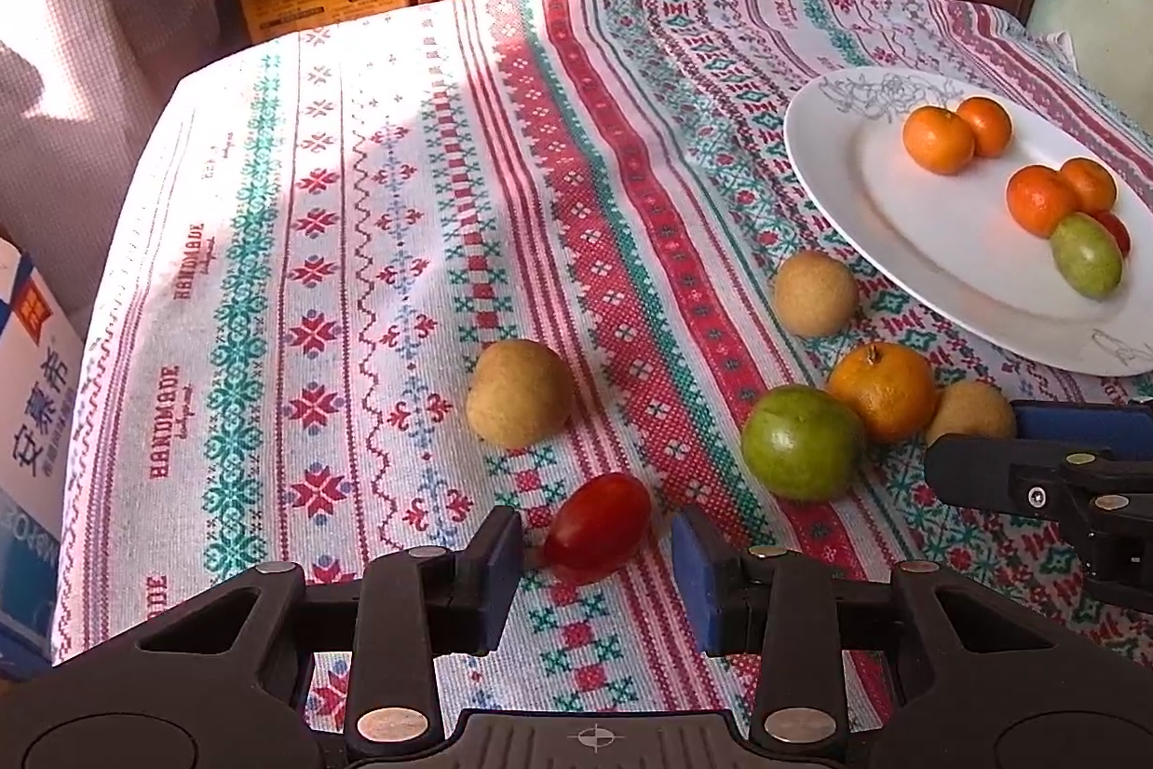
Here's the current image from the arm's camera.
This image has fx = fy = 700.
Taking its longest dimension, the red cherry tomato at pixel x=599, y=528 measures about 3.1 centimeters.
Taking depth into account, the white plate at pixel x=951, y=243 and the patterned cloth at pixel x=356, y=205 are 23.4 centimeters apart.
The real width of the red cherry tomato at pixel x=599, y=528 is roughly 2.0 centimeters.
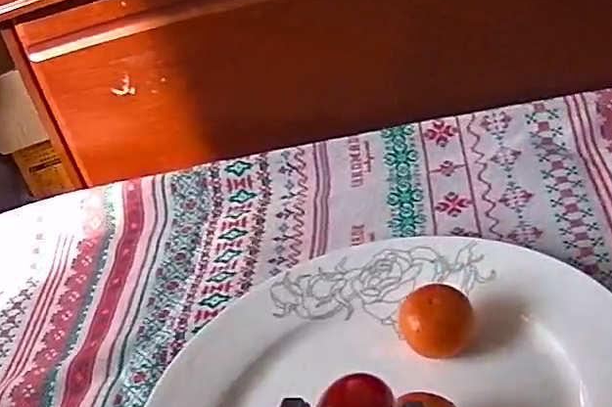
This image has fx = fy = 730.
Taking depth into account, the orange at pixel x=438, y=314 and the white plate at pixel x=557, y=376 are 5.2 centimeters apart.
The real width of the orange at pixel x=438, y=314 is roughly 2.9 centimeters.
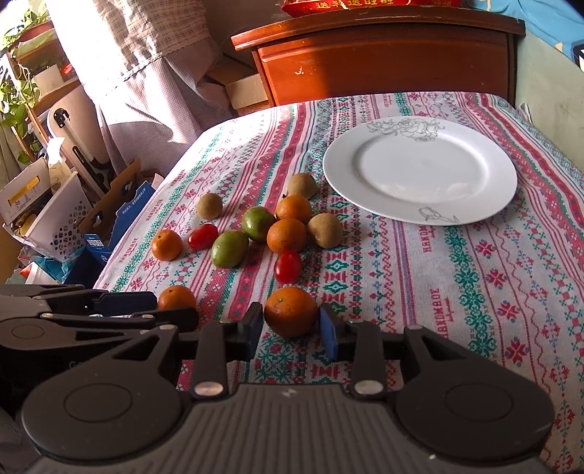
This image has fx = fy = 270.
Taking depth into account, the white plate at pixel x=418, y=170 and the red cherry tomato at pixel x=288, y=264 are 16.5 centimeters apart.
